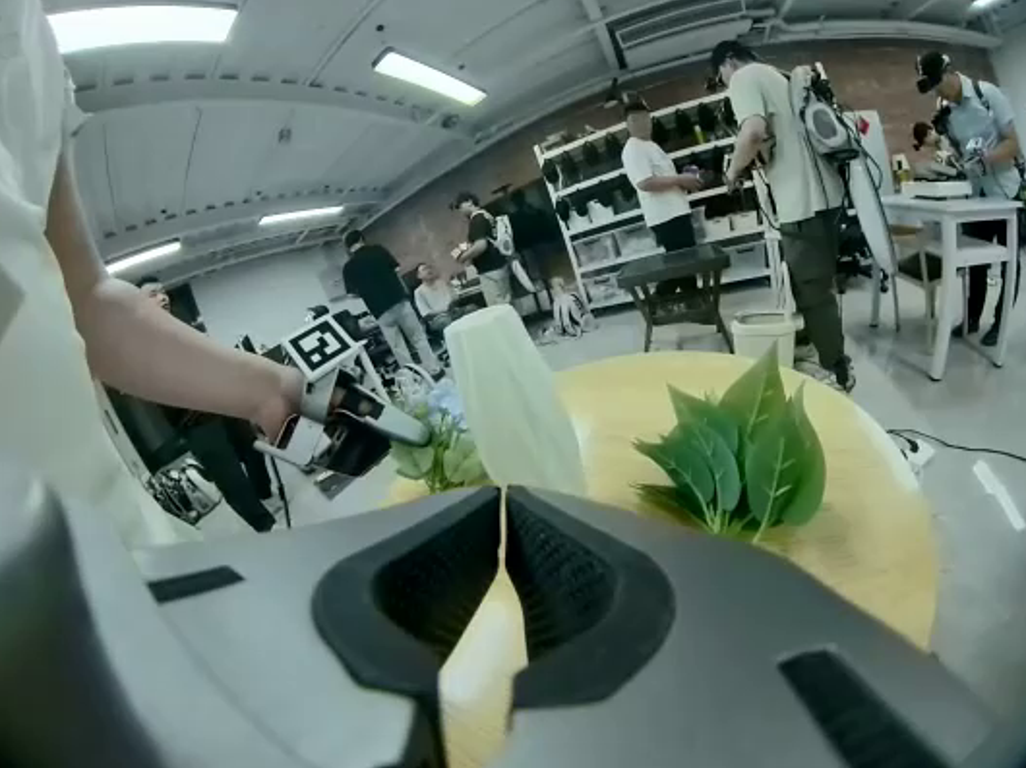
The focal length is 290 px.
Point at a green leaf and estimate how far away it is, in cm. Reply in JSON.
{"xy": [755, 403], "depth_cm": 17.1}
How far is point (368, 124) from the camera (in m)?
2.53
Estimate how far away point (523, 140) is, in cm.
322.3
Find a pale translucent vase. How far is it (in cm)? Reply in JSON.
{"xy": [519, 422], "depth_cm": 17.6}
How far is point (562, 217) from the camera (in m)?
2.92
